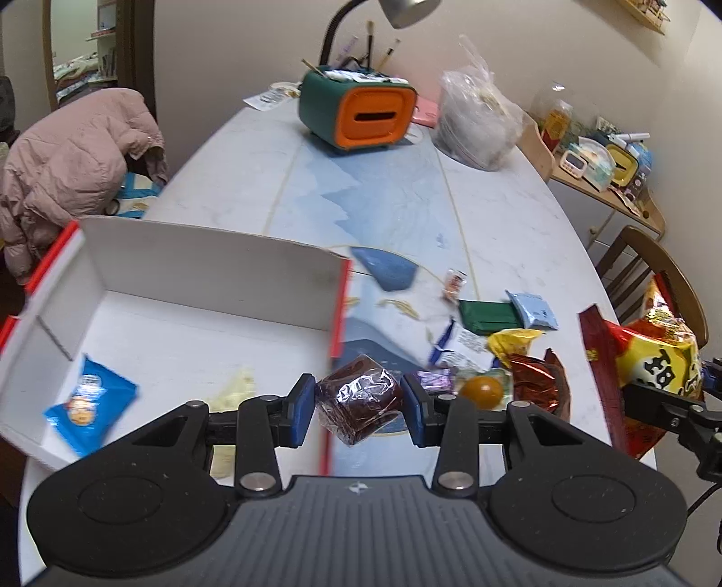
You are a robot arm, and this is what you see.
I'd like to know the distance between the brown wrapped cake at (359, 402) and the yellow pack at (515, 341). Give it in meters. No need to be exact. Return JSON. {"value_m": 0.28}
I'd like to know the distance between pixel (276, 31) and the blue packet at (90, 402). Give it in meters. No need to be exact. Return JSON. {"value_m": 1.07}
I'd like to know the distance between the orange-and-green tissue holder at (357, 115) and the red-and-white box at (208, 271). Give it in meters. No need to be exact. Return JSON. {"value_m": 0.41}
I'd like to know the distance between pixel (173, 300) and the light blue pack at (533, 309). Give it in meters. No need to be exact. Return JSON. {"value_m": 0.44}
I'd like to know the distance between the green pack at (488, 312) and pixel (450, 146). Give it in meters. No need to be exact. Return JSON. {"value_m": 0.47}
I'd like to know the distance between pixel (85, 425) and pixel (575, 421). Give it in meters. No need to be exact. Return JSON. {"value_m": 0.52}
